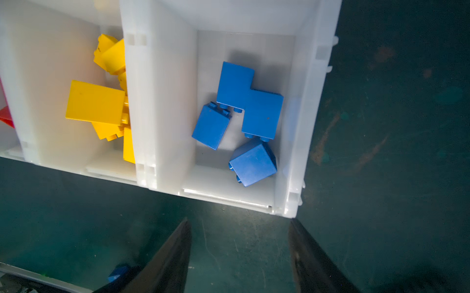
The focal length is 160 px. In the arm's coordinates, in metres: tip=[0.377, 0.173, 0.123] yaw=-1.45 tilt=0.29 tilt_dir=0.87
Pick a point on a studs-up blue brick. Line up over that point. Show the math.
Studs-up blue brick: at (214, 117)
Spot straight below the gripper: (248, 169)
Error right in the picture ≈ -0.040 m
Error up in the picture ≈ 0.046 m
Picture right, in the arm's axes = (cos(yaw), sin(yaw)) = (cos(-1.45), sin(-1.45)) = (0.121, -0.993)
Picture up, in the arm's axes = (-sin(yaw), cos(yaw)) = (0.993, 0.121)
Move = error right × picture right + error up × picture up = -0.040 × (0.121, -0.993) + 0.046 × (0.993, 0.121) = (0.041, 0.045) m
Goal = tip + move = (0.377, 0.173) + (0.041, 0.045) = (0.418, 0.218) m
Distance to move = √(0.041² + 0.045²) = 0.061 m
Lined up before the move (within 0.02 m)? 0.061 ≥ 0.02, so no
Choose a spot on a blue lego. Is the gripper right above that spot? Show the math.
Blue lego: at (237, 75)
Spot straight below the gripper: (248, 169)
Error right in the picture ≈ -0.015 m
Error up in the picture ≈ 0.085 m
Picture right, in the arm's axes = (cos(yaw), sin(yaw)) = (cos(-1.45), sin(-1.45)) = (0.121, -0.993)
Picture up, in the arm's axes = (-sin(yaw), cos(yaw)) = (0.993, 0.121)
Move = error right × picture right + error up × picture up = -0.015 × (0.121, -0.993) + 0.085 × (0.993, 0.121) = (0.083, 0.025) m
Goal = tip + move = (0.377, 0.173) + (0.083, 0.025) = (0.460, 0.198) m
Distance to move = √(0.083² + 0.025²) = 0.087 m
Lined up (within 0.02 m)? 0.087 ≥ 0.02, so no
